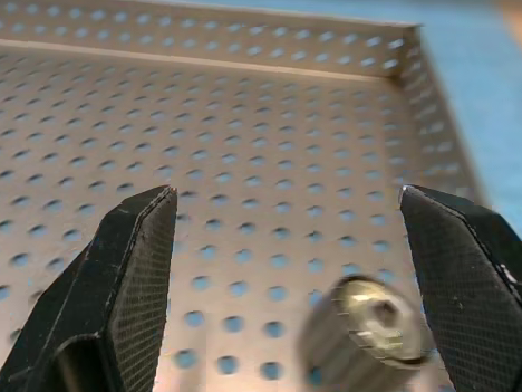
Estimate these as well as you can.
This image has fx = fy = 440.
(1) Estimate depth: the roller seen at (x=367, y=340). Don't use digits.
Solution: Five inches.
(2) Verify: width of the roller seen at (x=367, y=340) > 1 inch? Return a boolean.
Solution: True
